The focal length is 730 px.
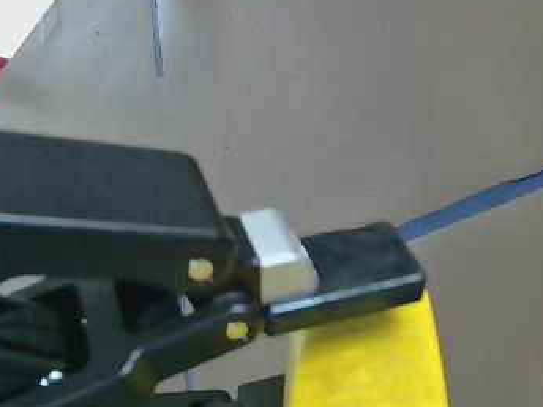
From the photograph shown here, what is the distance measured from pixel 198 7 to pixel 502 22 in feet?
0.936

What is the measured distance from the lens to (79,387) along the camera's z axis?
13.3cm

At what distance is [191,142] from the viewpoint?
1.825 feet

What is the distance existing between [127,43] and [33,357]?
0.560 meters

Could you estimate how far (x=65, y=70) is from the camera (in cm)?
77.0

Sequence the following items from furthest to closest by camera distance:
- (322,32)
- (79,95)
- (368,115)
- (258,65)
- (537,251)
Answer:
(79,95)
(258,65)
(322,32)
(368,115)
(537,251)

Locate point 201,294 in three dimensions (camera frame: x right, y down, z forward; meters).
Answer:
(-0.013, 0.017, 0.134)

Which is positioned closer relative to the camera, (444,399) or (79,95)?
(444,399)

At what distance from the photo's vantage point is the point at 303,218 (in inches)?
17.44

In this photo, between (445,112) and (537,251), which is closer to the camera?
(537,251)

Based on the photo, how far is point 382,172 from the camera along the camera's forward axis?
0.396 metres

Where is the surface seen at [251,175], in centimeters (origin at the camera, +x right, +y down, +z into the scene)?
(-1.3, -1.8, 49.1)

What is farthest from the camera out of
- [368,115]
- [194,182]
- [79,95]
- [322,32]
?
[79,95]

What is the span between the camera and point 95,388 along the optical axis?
0.436ft

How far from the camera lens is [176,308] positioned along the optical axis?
139mm

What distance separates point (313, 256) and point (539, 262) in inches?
7.86

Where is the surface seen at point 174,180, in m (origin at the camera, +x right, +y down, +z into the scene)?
(-0.018, -0.004, 0.134)

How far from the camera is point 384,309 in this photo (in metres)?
0.147

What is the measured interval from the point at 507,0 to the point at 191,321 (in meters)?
0.272

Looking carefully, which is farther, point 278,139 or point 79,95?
point 79,95

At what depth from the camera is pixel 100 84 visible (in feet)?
2.294

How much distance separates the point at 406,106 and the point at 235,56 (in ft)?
0.567
